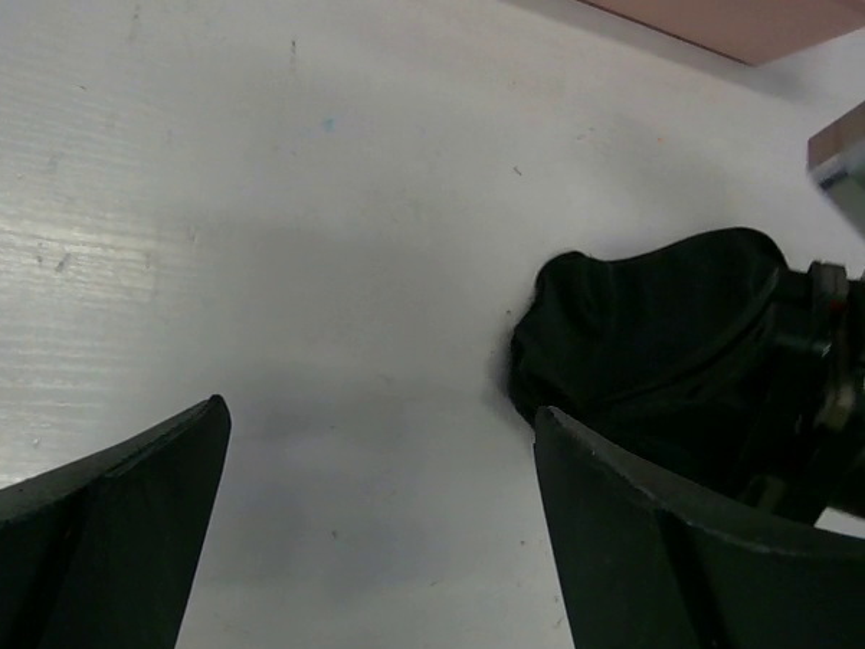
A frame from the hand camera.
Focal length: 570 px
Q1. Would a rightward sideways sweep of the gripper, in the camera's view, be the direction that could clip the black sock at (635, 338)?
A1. Yes

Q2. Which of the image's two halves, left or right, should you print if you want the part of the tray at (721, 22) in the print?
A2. Right

